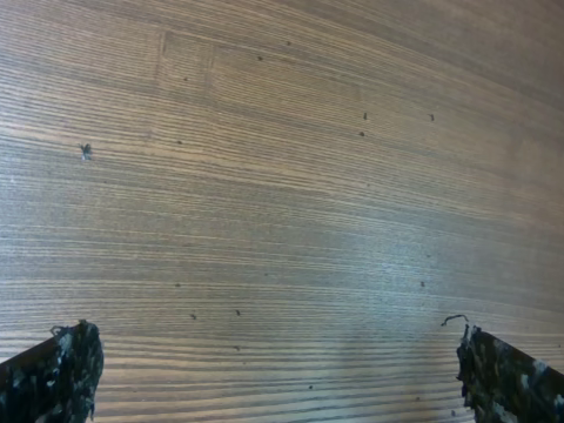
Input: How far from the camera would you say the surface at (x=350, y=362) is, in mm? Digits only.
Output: 332
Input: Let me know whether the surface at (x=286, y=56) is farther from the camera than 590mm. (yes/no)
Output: no
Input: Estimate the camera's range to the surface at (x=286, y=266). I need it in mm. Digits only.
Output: 312
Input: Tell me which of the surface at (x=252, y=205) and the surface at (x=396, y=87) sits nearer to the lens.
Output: surface at (x=252, y=205)
